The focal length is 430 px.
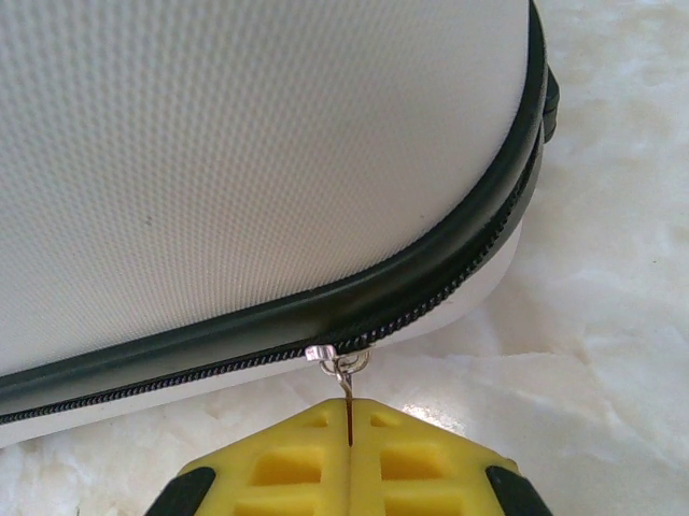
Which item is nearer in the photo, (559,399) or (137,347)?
(137,347)

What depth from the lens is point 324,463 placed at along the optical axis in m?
0.07

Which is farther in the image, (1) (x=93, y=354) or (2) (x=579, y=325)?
(2) (x=579, y=325)

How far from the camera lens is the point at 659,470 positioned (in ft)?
0.47

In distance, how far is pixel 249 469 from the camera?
6.5 cm

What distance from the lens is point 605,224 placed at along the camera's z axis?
0.574 ft

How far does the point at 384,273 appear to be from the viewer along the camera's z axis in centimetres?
7.1

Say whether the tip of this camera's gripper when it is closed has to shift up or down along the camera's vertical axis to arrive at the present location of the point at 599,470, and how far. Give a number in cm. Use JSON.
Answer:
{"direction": "down", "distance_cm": 3.9}

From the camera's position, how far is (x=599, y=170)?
182 mm

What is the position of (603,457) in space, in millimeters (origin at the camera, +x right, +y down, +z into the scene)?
(93, 70, 151)

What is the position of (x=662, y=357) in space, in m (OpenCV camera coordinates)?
(0.116, 0.035, 0.153)

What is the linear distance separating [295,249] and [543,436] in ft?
0.47

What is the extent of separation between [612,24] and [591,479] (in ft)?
0.67

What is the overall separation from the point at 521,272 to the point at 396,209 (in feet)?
0.45

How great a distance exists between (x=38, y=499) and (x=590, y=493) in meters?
0.30

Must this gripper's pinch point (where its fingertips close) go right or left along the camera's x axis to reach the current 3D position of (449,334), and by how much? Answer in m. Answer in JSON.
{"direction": "right", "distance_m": 0.045}

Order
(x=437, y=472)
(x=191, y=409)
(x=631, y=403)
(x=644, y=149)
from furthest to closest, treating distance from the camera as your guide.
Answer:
(x=191, y=409), (x=644, y=149), (x=631, y=403), (x=437, y=472)

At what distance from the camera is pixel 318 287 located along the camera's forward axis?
0.07m

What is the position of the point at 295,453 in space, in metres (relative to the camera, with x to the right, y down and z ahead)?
(-0.008, 0.032, 0.071)

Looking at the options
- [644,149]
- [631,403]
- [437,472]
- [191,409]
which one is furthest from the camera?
[191,409]

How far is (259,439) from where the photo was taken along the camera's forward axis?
0.07 m

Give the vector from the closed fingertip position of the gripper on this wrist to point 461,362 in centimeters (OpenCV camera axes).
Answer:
(4.9, 0.8, 8.8)

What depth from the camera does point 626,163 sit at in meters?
0.18

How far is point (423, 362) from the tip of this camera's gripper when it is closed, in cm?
10.0

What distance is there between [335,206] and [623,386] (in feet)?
0.49

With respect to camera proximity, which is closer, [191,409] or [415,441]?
[415,441]
